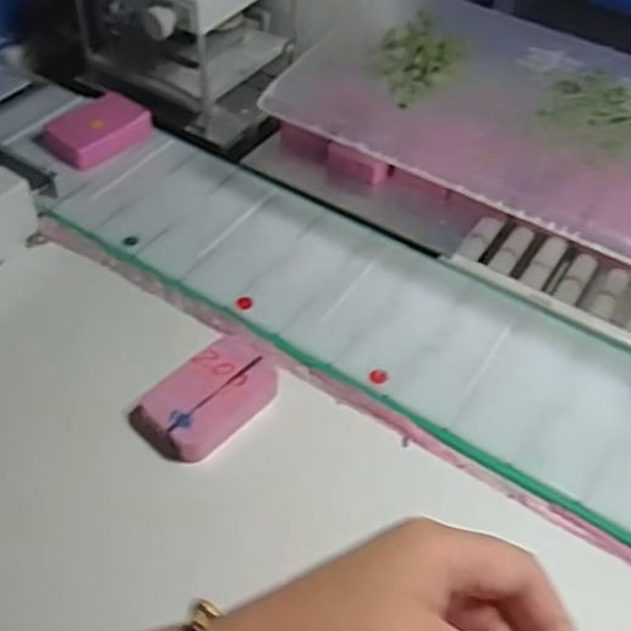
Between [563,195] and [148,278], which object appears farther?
[148,278]

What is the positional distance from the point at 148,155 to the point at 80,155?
5.0 cm

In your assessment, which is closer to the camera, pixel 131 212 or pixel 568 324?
pixel 568 324

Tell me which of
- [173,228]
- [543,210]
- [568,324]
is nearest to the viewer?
[543,210]

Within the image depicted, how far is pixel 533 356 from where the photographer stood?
0.438 m

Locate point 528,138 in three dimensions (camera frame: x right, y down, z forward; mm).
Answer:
(121, -100, 430)

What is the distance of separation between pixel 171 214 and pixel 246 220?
0.052 m

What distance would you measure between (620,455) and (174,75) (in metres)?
0.429

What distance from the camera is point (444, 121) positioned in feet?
1.444

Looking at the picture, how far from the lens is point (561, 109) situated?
44.0 cm

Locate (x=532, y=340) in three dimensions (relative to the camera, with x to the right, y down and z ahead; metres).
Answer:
(0.129, 0.015, 0.446)

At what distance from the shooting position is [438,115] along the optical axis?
0.444m

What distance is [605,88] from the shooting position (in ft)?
1.478

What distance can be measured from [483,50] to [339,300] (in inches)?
7.22

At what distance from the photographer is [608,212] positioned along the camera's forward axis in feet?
1.330

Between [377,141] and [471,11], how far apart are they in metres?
0.166

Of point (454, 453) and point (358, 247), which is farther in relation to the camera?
point (358, 247)

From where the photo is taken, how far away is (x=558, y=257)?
1.695 ft

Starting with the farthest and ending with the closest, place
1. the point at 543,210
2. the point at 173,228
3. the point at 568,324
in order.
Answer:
the point at 173,228 > the point at 568,324 > the point at 543,210

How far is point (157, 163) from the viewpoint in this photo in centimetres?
54.7

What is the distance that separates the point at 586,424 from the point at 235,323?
0.689 feet

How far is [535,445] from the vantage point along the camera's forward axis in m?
0.403

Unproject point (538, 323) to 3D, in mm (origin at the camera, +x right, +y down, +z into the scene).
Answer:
(135, 5, 456)
